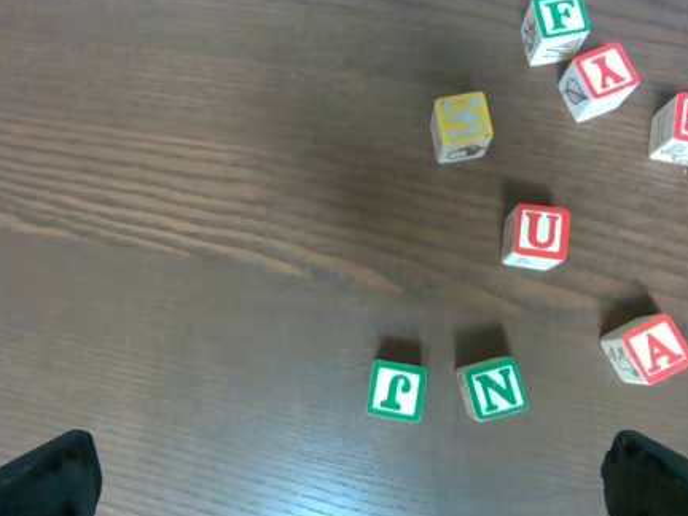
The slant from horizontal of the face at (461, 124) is 4 deg.
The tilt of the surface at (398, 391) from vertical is 90 deg.
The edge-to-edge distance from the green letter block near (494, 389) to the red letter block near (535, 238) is 2 inches.
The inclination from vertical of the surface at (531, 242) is 89 deg.
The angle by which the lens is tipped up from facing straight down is 12 deg.
